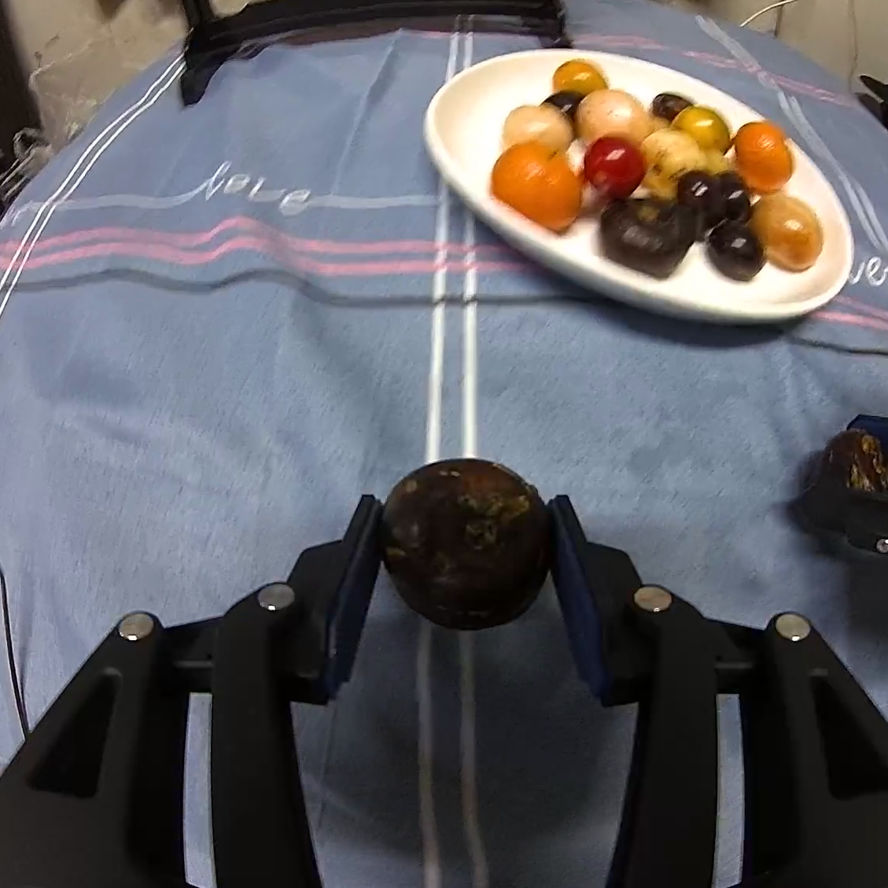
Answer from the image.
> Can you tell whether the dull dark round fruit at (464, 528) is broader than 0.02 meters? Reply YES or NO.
YES.
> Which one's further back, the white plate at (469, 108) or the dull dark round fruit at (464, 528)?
white plate
